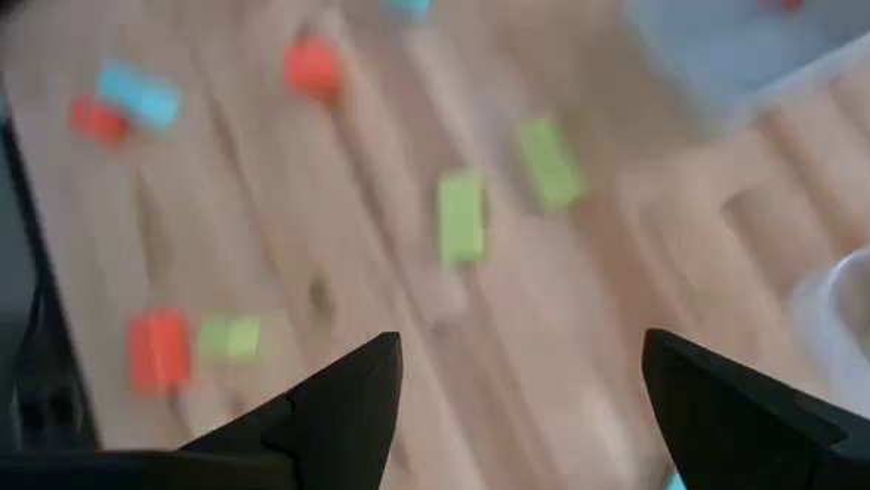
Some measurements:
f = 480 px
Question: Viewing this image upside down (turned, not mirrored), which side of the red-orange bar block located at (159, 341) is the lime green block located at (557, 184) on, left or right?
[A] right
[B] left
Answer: [B] left

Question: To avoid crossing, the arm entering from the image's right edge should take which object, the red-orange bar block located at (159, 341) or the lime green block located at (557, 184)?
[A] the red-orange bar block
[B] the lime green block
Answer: [B] the lime green block

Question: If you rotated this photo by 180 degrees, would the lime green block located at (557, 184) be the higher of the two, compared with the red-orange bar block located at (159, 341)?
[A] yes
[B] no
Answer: [B] no

